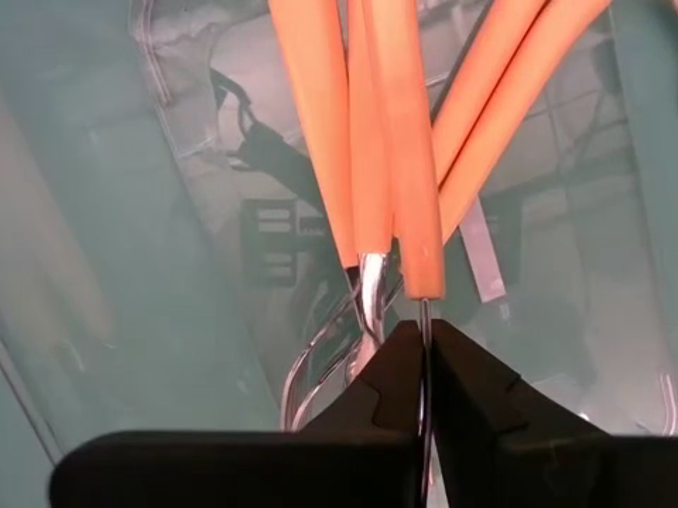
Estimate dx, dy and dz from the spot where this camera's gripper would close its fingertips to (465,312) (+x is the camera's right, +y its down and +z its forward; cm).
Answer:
(2.6, 0.1, 5.2)

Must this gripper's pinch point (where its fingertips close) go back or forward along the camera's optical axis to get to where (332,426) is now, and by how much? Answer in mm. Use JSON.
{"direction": "back", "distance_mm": 49}

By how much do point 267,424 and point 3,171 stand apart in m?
0.122

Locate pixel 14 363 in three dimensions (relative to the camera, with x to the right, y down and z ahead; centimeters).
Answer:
(-11.6, 3.9, 17.2)

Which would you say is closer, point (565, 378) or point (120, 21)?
point (120, 21)

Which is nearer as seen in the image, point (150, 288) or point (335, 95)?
point (335, 95)

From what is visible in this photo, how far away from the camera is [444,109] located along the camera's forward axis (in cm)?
13.1

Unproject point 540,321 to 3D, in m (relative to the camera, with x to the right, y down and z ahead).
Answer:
(0.074, 0.025, 0.162)

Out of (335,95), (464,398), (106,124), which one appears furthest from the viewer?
(106,124)

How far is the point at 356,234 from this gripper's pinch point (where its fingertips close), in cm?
3.9

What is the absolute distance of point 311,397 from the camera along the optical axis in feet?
0.534

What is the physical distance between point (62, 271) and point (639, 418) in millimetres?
222

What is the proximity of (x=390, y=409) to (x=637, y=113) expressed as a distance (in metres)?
0.141

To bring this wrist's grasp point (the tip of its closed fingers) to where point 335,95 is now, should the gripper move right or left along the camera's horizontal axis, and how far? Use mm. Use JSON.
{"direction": "left", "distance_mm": 20}

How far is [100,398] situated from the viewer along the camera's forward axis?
0.174 meters

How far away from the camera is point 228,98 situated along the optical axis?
14.6cm

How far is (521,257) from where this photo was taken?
0.511 feet

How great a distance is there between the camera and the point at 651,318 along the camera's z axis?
0.162m

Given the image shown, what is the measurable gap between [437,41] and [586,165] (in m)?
0.065

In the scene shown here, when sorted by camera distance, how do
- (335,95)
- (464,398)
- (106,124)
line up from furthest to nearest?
(106,124) → (335,95) → (464,398)

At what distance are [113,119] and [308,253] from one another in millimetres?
75

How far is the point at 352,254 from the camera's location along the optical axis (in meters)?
0.137

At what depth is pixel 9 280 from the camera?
6.50 inches

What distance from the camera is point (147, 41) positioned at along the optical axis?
146 mm

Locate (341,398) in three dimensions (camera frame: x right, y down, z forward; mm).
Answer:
(0, 21, 67)

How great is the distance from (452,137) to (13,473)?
0.674 ft
